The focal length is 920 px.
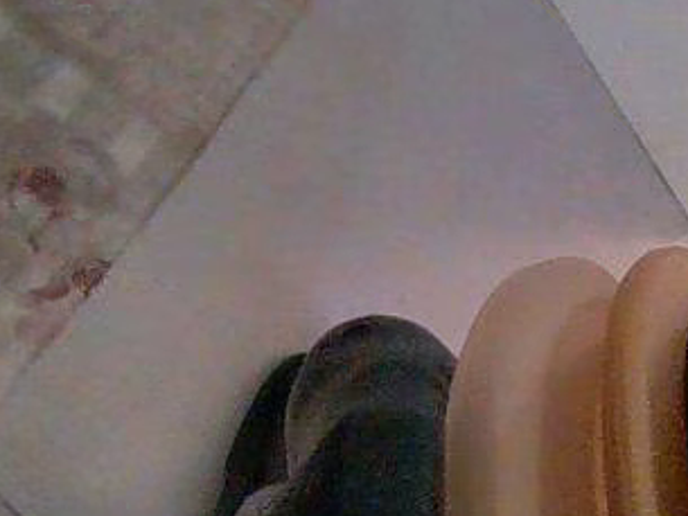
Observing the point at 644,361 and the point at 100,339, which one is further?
the point at 100,339

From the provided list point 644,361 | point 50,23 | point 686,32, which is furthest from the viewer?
point 50,23

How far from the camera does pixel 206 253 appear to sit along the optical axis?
0.624 metres

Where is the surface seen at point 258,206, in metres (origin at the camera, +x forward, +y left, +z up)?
(0.624, 0.054, 0.033)

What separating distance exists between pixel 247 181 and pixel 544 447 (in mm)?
554

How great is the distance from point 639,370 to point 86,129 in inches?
22.36

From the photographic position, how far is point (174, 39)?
61.1 centimetres

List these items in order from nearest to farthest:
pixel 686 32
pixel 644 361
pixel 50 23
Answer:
1. pixel 644 361
2. pixel 686 32
3. pixel 50 23

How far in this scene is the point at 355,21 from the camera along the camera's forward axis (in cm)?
61.7

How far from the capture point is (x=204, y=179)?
62.0 centimetres

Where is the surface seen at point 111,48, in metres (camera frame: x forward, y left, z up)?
(0.608, 0.139, 0.128)

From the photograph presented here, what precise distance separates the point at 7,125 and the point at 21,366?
5.88 inches

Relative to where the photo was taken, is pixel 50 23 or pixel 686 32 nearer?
pixel 686 32

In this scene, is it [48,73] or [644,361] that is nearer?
[644,361]

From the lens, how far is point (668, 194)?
641 mm

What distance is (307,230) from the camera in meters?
0.628

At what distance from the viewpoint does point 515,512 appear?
7.3cm

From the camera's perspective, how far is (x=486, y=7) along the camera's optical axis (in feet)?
2.031

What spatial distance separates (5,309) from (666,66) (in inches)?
16.99

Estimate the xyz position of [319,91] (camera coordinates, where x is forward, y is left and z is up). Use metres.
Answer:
(0.620, 0.014, 0.108)

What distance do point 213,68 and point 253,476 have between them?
27.0 centimetres

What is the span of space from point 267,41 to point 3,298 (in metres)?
0.230

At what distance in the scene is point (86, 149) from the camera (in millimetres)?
612
